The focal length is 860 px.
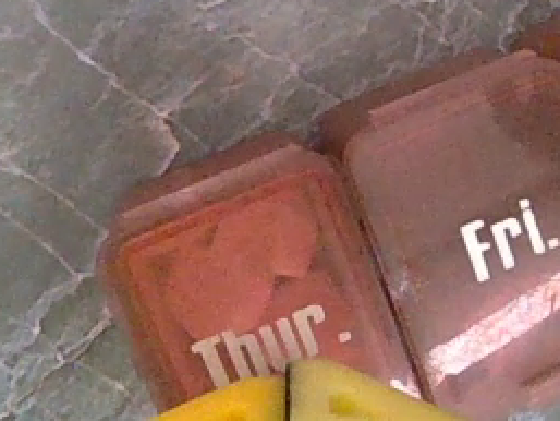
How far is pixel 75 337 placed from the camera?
0.12 m

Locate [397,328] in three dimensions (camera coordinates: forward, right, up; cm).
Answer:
(10.1, 1.4, -1.3)

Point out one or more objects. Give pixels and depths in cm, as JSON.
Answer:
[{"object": "containers", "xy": [539, 221], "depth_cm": 9.8}]

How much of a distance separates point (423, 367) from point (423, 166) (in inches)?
0.92

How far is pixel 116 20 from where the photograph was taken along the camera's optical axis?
107mm

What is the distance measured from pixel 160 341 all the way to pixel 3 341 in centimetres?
2.9

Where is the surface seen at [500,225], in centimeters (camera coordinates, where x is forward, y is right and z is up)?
(9.7, 2.5, -0.2)

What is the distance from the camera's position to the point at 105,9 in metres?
0.11

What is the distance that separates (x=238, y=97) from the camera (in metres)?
0.11

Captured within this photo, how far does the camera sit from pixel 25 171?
0.11 metres

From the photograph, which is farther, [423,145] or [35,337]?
[35,337]

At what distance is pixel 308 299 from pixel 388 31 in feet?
0.13

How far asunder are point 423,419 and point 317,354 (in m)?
0.02

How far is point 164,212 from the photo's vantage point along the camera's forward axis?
0.314 feet

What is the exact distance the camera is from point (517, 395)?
0.340 ft

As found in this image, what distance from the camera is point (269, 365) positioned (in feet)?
0.32
